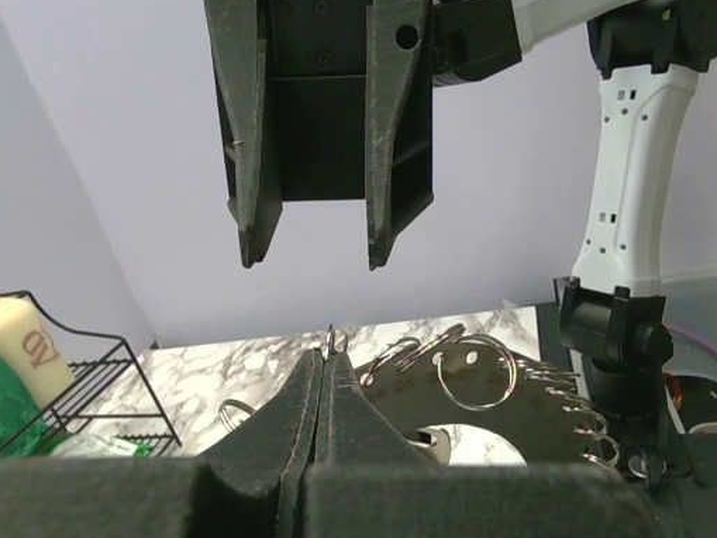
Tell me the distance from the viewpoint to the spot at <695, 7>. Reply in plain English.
Roughly 0.424 m.

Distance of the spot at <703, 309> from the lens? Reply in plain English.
Roughly 0.688 m from the viewpoint.

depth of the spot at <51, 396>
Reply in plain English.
It's 0.586 m away.

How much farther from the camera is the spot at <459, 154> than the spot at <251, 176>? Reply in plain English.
The spot at <459, 154> sits 0.623 m further back.

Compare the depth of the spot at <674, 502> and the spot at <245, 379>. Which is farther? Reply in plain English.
That's the spot at <245, 379>.

